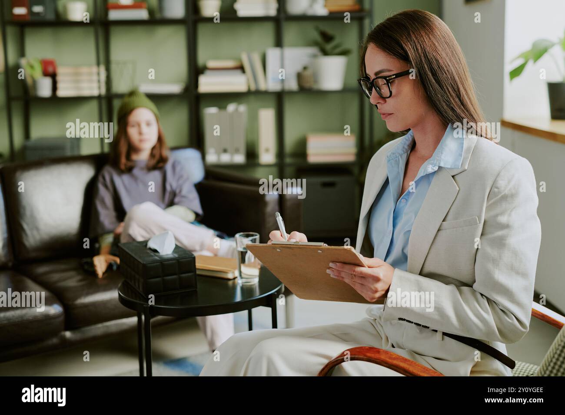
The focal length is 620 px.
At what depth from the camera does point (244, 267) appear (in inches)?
76.8

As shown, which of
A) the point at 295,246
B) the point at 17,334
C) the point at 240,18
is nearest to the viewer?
the point at 295,246

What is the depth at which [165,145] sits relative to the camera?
296 cm

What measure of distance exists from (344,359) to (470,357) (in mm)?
263

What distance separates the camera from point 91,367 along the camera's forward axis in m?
2.47

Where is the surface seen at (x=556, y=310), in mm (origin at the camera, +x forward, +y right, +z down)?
(2867, 1273, 480)

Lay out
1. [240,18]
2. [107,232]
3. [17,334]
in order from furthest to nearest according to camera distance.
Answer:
1. [240,18]
2. [107,232]
3. [17,334]

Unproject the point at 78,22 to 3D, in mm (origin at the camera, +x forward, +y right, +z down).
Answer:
(4078, -1348, -1224)

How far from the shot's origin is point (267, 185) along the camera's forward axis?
113 inches

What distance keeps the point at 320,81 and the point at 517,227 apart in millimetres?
3044

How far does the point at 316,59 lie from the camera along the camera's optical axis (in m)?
4.10

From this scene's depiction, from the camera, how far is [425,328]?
4.26 ft

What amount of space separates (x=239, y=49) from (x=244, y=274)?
276cm

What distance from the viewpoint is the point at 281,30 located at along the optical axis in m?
4.02

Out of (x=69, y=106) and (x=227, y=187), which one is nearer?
(x=227, y=187)

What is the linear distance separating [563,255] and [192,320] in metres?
1.73

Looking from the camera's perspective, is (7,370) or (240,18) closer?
(7,370)

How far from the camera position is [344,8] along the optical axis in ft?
13.3

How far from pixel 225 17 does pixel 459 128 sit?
295 centimetres

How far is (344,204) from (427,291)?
2.88 metres

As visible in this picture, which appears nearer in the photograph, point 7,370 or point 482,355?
point 482,355

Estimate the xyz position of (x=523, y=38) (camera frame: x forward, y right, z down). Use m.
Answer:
(3.18, 1.24, -0.87)

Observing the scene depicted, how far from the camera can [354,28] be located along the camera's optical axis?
4.32 metres
